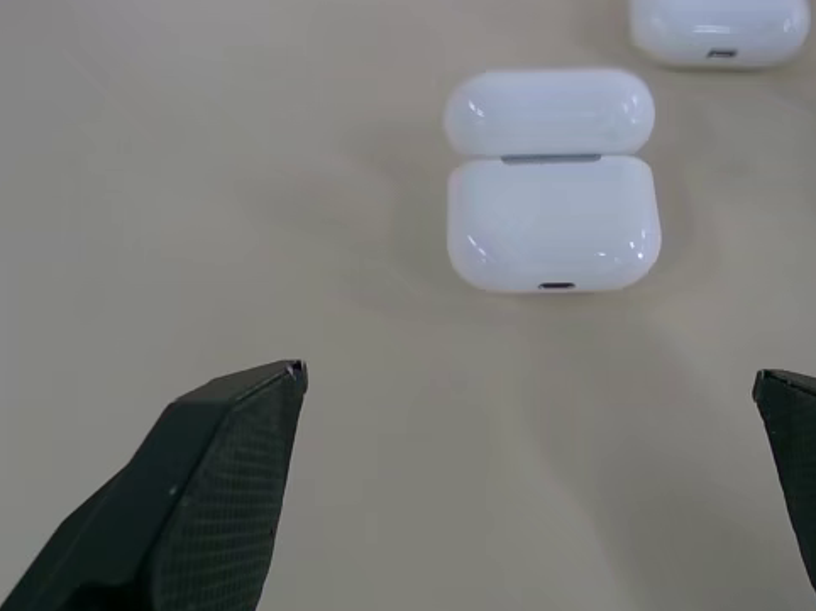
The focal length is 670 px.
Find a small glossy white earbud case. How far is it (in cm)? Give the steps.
Pixel: (556, 209)
Endpoints: (451, 182), (653, 179)
Size in pixels = √((653 - 451)² + (182 - 179)²) = 202 px
Real size ≈ 5.2 cm
Distance = focal length · real size / size in pixels = 670 · 5.2 / 202 = 17.2 cm
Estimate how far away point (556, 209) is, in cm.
16.7
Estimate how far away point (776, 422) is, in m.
0.10
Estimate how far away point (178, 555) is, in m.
0.06
